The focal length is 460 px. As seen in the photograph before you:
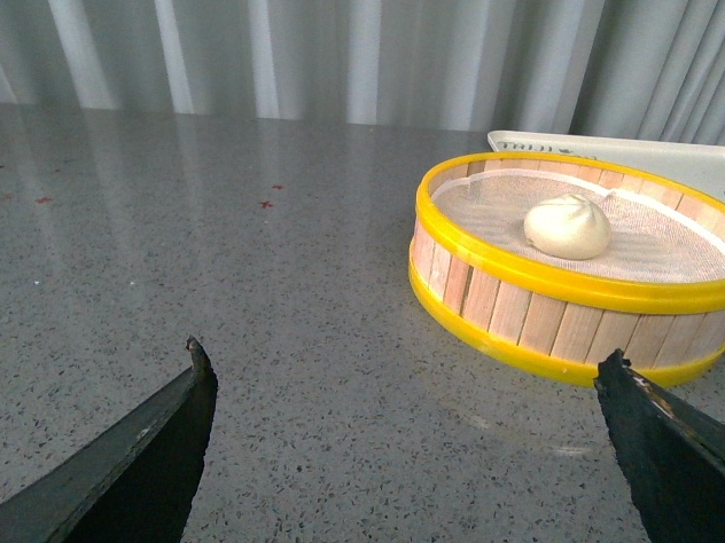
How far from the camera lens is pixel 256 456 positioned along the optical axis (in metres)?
0.204

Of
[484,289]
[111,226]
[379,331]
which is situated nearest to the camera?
[484,289]

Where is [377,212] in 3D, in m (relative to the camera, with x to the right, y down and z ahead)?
(0.015, -0.057, 0.442)

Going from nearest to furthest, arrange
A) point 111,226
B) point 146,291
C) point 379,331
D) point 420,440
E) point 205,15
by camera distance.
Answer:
point 420,440 → point 379,331 → point 146,291 → point 111,226 → point 205,15

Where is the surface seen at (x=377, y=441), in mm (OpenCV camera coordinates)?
(7, 80, 214)

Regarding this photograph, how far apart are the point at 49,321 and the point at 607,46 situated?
76.9cm

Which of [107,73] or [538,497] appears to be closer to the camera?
[538,497]

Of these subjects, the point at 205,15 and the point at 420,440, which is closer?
the point at 420,440

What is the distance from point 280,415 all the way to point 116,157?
46.9cm

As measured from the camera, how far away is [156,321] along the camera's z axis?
28.4 centimetres

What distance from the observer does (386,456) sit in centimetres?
20.7

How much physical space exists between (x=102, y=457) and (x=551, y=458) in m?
0.200

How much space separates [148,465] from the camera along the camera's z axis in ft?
0.236

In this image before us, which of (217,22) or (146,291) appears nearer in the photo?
(146,291)

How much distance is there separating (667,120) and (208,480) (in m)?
0.812

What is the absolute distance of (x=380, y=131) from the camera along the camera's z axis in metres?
0.725

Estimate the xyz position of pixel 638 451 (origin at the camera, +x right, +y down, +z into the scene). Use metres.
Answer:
(0.052, 0.034, 0.085)

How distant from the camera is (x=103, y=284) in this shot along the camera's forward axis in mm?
317

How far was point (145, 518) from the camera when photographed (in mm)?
72

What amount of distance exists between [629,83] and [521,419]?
0.651 m

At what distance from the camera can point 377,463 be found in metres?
0.204

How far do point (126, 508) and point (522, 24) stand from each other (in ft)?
2.495

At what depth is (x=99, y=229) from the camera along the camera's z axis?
38.8 cm
